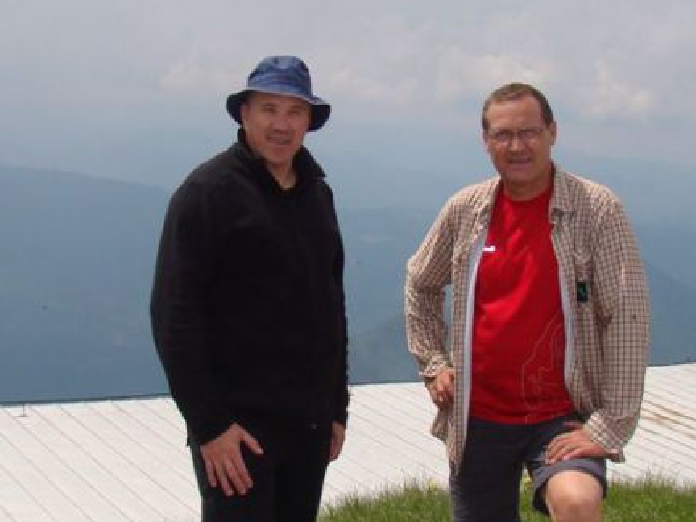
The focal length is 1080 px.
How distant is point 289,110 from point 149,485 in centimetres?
859

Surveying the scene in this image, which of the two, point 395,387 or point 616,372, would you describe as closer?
point 616,372

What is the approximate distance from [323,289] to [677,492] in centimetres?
648

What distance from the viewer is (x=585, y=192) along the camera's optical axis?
12.4 feet

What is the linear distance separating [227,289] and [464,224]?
3.43 ft

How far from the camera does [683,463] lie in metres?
12.1

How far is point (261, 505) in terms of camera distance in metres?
3.37

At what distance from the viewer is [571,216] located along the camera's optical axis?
372 cm

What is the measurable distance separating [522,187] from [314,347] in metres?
1.00

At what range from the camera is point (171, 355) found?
320cm

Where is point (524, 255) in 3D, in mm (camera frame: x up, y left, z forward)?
(19, -616, 3773)

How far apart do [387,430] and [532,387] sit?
9989mm

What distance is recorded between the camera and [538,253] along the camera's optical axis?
3753mm

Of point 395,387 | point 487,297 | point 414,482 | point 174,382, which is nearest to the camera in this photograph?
point 174,382

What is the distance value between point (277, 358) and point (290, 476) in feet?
1.35

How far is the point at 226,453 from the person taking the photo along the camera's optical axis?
322cm

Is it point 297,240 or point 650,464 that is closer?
point 297,240

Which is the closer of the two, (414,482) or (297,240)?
(297,240)

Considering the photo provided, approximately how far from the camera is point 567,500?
3.52m

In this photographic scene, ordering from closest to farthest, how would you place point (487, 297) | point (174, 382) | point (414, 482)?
point (174, 382), point (487, 297), point (414, 482)

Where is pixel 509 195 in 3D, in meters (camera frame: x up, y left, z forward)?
(0.24, -0.59, 3.92)

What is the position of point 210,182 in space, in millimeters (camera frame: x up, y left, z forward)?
(233, 412, 3204)

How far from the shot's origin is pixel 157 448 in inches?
492
